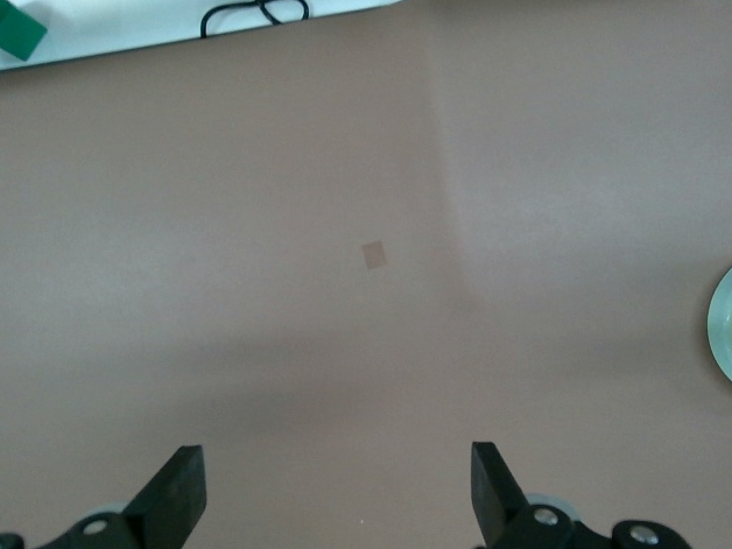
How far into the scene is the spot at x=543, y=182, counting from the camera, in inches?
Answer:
20.2
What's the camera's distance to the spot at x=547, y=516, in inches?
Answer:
4.0
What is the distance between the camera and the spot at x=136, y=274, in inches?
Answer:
21.6
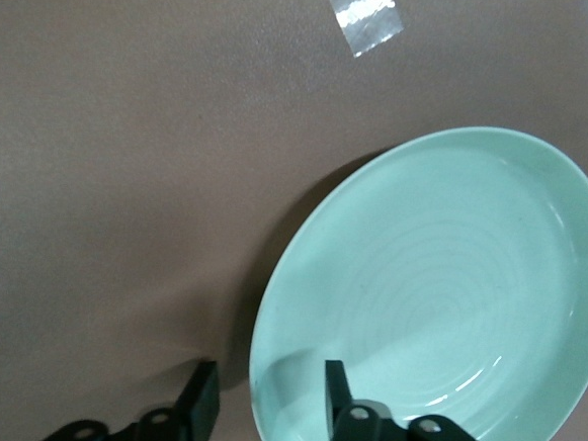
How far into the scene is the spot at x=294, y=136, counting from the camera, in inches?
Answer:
5.8
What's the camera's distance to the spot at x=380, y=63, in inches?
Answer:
6.0
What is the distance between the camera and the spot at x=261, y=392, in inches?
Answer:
6.1
